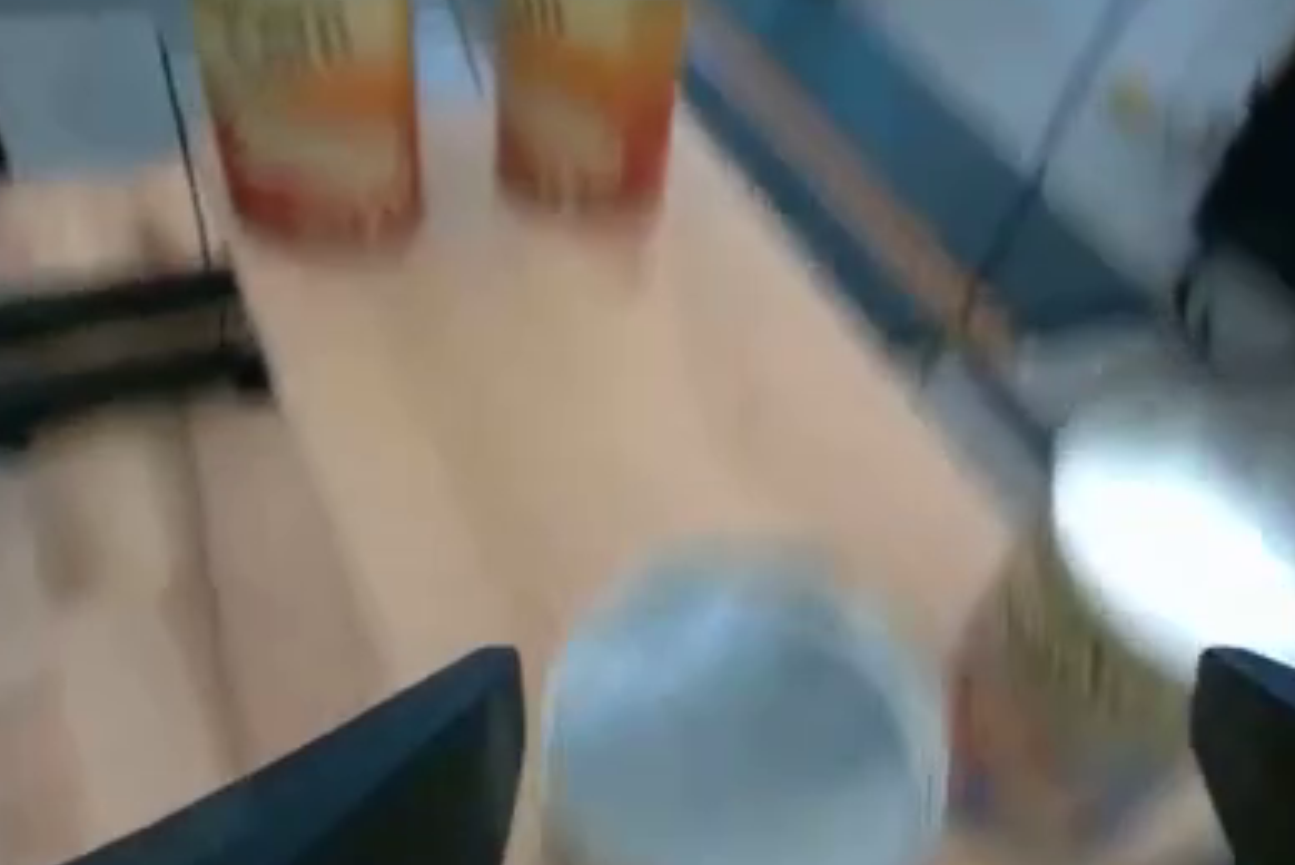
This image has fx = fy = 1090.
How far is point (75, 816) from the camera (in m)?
0.375
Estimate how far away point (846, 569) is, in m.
0.326
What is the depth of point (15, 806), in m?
0.373
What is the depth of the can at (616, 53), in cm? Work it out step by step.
Physical size ≈ 6.1 cm
Endpoints: (500, 46), (683, 57)
Size in the image = √((683 − 500)² + (57 − 46)²) = 183 px
Depth = focal length × physical size / size in the image = 1090 × 6.1 / 183 = 36.3 cm
